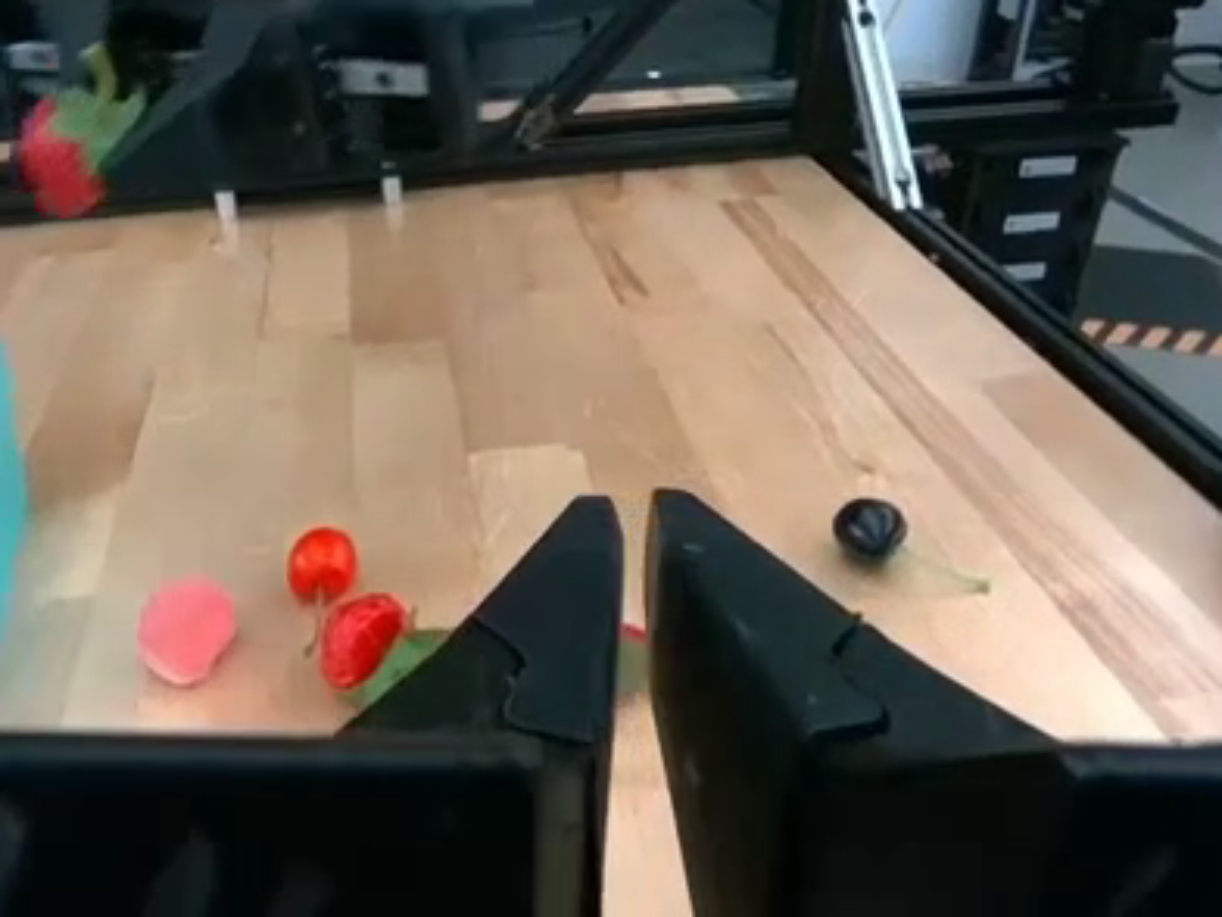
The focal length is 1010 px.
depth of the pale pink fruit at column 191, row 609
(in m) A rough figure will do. 0.32
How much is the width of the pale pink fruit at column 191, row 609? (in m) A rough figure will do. 0.03
